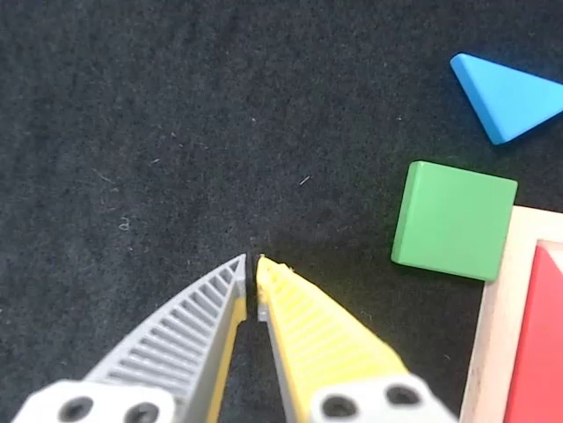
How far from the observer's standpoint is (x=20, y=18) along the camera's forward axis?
14.0 cm

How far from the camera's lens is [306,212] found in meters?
0.14

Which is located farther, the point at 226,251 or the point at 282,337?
the point at 226,251

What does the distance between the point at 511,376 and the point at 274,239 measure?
95 mm

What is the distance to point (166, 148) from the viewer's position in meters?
0.14

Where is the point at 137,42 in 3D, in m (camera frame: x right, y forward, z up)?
(-0.047, 0.142, 0.058)

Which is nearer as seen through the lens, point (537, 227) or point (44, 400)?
point (44, 400)

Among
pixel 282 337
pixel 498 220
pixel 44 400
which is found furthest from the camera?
pixel 498 220

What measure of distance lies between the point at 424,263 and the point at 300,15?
9.7 centimetres

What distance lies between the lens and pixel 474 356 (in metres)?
0.14

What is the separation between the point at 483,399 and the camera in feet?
0.46

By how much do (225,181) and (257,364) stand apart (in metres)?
0.07

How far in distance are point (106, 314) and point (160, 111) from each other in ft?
0.24

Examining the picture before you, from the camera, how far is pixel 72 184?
5.55 inches

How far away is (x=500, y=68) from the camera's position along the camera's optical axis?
0.14 metres

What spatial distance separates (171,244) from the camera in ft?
0.47

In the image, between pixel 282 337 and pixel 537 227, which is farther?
pixel 537 227

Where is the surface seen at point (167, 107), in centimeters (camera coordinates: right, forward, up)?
(-3.7, 14.2, 3.5)

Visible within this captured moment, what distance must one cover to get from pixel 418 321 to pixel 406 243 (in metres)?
0.03

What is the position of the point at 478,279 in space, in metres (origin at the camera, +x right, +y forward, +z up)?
(0.071, 0.138, -0.025)

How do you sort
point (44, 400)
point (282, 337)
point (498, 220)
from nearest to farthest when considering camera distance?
point (44, 400)
point (282, 337)
point (498, 220)

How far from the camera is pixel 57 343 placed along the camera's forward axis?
5.56 inches

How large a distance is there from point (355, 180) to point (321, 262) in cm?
3.2
